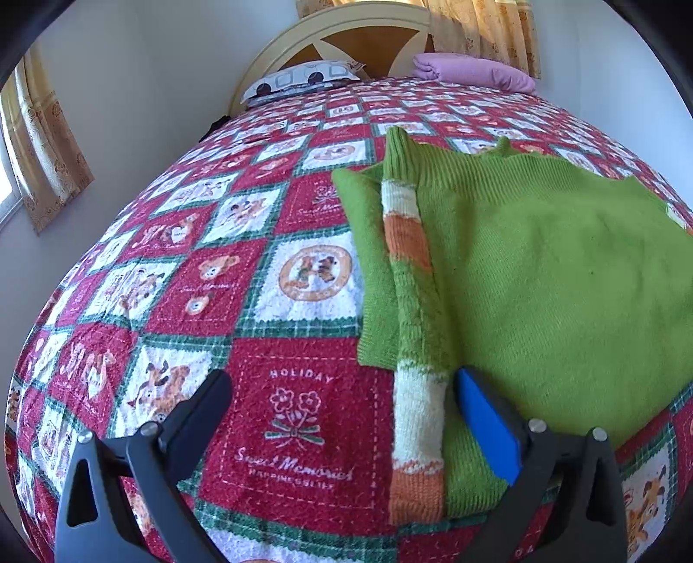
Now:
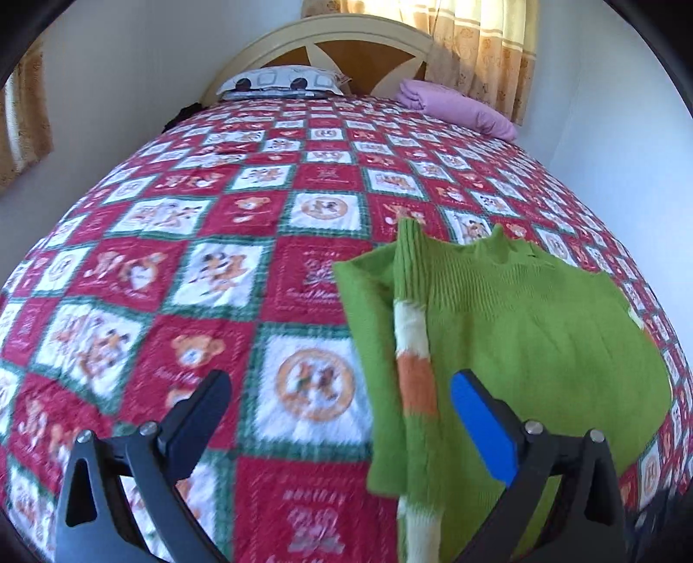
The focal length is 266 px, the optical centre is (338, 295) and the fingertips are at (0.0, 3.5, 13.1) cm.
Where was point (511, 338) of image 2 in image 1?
[520, 215]
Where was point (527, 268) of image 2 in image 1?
[537, 161]
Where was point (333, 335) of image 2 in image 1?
[335, 232]
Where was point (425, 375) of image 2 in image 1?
[414, 232]
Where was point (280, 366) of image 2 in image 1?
[285, 262]
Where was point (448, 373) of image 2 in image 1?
[446, 237]
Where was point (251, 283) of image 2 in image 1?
[268, 214]
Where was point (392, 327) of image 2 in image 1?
[380, 201]
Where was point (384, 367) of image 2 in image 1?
[371, 232]
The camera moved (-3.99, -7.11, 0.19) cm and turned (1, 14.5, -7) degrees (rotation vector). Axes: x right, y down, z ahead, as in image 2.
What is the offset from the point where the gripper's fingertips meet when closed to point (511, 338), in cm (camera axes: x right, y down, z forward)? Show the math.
In image 1: (520, 215)
Lens distortion: too large to triangulate
Depth ≈ 17.8 cm
Right of the camera ≈ 13.9 cm
Down from the camera ≈ 3.5 cm
Offset = (right, down, depth) − fingertips = (13.9, 3.5, 17.8) − (0.0, 3.5, 13.1) = (13.9, 0.0, 4.7) cm
Between the fingers? no
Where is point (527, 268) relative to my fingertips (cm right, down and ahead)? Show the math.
In image 1: (537, 161)
Lens distortion: too large to triangulate
Depth ≈ 22.7 cm
Right of the camera ≈ 20.0 cm
Down from the camera ≈ -2.8 cm
Offset = (right, down, depth) − fingertips = (20.0, -2.8, 22.7) − (0.0, 3.5, 13.1) = (20.0, -6.3, 9.6) cm
Between the fingers? no
